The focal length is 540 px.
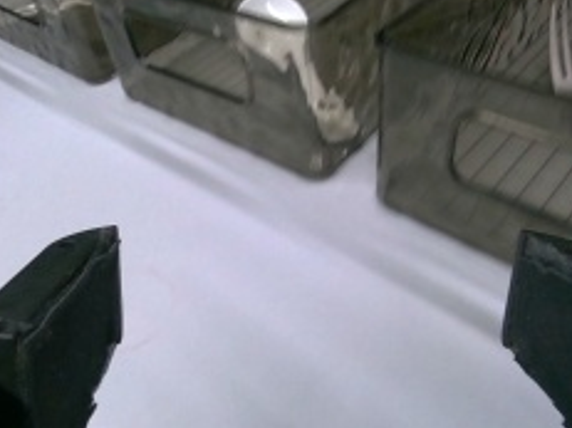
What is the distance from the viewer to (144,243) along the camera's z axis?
0.23 metres

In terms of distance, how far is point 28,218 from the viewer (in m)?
0.25

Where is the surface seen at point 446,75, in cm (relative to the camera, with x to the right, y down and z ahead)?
(4.9, -4.3, 16.9)

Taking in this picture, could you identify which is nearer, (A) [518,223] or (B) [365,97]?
(A) [518,223]

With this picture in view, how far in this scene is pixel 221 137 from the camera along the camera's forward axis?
0.896 feet

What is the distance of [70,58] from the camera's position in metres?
0.33

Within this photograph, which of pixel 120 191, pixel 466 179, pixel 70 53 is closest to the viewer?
pixel 466 179

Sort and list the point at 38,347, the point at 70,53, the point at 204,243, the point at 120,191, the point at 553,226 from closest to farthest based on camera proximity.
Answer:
the point at 38,347
the point at 553,226
the point at 204,243
the point at 120,191
the point at 70,53

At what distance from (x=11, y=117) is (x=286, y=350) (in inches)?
9.39

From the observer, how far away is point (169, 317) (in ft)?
0.67

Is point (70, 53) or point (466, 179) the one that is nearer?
point (466, 179)

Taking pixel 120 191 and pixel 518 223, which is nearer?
pixel 518 223

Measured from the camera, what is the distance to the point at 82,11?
301mm

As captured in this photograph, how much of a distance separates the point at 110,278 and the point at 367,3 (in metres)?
0.17

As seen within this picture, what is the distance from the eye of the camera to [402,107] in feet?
0.62

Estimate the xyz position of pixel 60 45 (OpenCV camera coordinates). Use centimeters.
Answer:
(-14.1, -10.5, 33.0)

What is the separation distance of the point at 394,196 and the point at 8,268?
16.9cm

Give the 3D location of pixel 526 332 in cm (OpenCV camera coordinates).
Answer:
(4.1, 2.1, 9.5)

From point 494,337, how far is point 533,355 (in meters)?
0.10

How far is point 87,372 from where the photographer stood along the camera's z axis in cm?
7.9

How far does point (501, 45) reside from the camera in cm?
27.9

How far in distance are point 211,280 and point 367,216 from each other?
0.231ft
